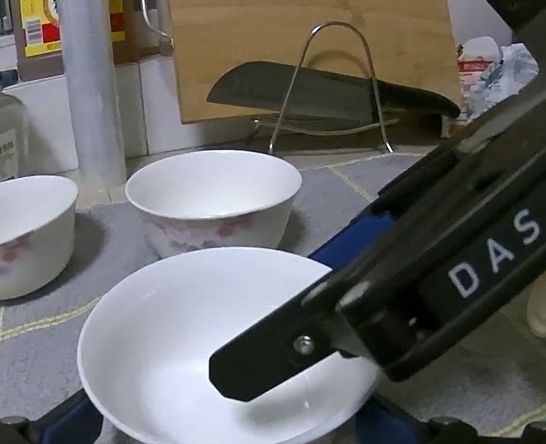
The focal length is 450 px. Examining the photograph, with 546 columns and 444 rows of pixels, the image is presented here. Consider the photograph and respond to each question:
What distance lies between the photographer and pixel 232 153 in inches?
12.80

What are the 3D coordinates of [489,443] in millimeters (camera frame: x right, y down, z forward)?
(50, 47, 83)

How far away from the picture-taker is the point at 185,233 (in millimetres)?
241

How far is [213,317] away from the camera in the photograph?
19.5 cm

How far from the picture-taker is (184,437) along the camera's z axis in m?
0.16

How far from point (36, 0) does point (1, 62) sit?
0.13 meters

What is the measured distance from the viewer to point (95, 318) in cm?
15.8

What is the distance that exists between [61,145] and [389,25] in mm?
389

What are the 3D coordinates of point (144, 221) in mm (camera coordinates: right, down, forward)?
(-73, -1, 253)

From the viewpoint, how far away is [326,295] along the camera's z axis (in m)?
0.10

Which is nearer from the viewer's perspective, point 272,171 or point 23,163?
point 272,171

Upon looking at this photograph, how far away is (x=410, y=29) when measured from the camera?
0.49m

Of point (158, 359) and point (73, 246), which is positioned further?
point (73, 246)

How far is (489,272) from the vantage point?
7.4 cm

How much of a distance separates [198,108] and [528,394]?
13.75 inches

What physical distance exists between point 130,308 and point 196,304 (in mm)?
31

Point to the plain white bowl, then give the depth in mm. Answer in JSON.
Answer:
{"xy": [166, 386], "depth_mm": 174}

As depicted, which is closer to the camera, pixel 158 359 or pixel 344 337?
pixel 344 337
